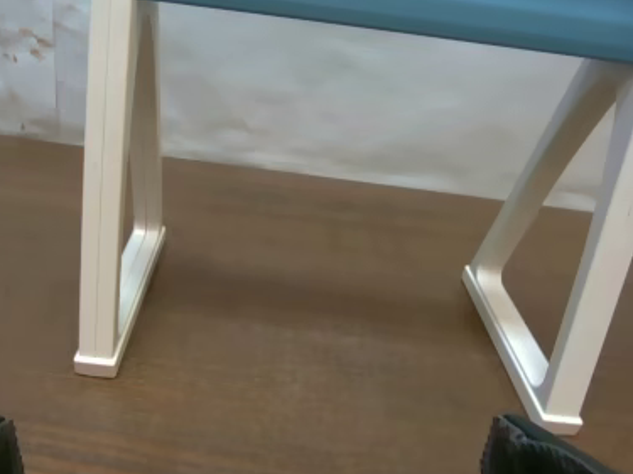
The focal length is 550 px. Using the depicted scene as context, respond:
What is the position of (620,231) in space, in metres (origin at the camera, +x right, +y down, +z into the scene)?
(0.160, -0.002, 0.313)

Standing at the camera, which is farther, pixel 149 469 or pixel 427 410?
pixel 427 410

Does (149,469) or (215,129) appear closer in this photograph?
(149,469)

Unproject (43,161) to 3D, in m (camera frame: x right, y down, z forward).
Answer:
(-0.280, -0.078, 0.540)

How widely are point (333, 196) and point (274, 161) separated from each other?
82mm

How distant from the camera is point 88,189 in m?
0.285

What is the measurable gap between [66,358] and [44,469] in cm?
8.0

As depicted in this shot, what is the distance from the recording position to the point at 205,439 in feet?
0.963

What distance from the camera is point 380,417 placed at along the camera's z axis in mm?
333

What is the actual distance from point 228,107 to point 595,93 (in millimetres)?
356

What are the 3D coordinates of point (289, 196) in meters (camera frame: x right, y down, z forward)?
(-0.029, -0.041, 0.566)

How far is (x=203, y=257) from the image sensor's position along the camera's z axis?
445 millimetres

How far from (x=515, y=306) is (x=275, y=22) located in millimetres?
345

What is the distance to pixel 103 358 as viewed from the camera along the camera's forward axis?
0.314m

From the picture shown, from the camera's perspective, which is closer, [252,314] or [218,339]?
[218,339]

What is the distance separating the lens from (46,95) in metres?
0.564

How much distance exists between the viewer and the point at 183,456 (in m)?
0.281

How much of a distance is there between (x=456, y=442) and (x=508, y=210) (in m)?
0.183

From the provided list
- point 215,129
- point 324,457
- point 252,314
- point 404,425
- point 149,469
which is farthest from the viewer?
point 215,129

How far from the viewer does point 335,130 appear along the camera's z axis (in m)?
0.602

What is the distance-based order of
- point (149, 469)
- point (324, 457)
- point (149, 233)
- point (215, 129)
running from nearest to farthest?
point (149, 469), point (324, 457), point (149, 233), point (215, 129)

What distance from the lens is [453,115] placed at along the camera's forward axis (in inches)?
23.72

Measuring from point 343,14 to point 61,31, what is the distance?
14.87 inches
